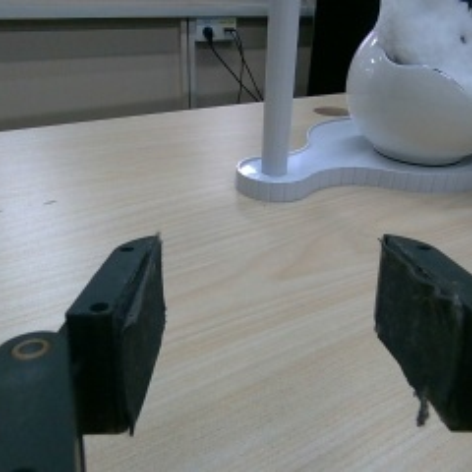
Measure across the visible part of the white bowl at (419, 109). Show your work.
Actual size ~ 7.1 cm
Edge pixels: (404, 160), (441, 74)
Size in pixels = sqrt((441 - 404)**2 + (160 - 74)**2) = 94 px
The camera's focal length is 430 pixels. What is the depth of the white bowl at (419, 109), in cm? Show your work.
Depth = focal length * actual size / size in pixels = 430 * 7.1 / 94 = 32.5 cm
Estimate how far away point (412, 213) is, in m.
0.300
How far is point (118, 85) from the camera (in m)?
1.482
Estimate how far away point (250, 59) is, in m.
1.673
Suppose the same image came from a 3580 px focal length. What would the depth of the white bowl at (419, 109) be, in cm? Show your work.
Depth = focal length * actual size / size in pixels = 3580 * 7.1 / 94 = 270.4 cm
